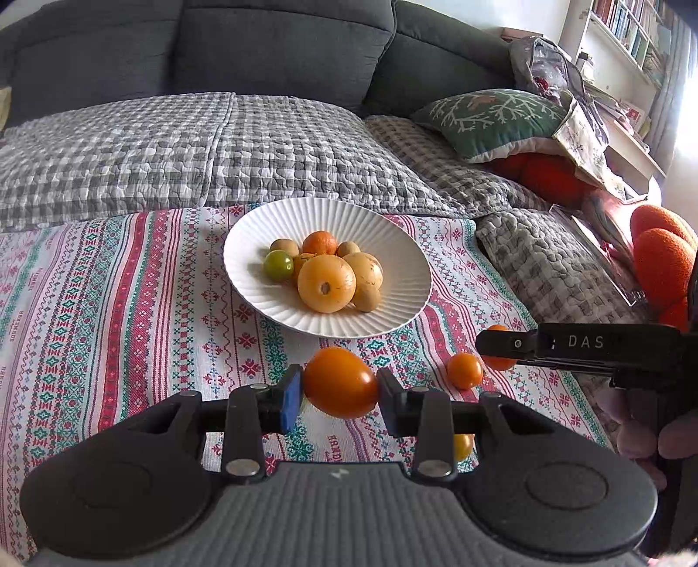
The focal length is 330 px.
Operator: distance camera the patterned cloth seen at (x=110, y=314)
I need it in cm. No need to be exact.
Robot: 25 centimeters
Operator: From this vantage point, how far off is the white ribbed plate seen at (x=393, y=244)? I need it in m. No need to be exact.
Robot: 0.37 meters
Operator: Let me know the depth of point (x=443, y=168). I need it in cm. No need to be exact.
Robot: 56 centimeters
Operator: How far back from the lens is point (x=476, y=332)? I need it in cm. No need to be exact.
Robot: 34 centimeters
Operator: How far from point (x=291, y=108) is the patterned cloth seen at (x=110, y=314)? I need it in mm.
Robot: 640 millimeters
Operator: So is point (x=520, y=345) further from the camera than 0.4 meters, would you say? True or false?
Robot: false
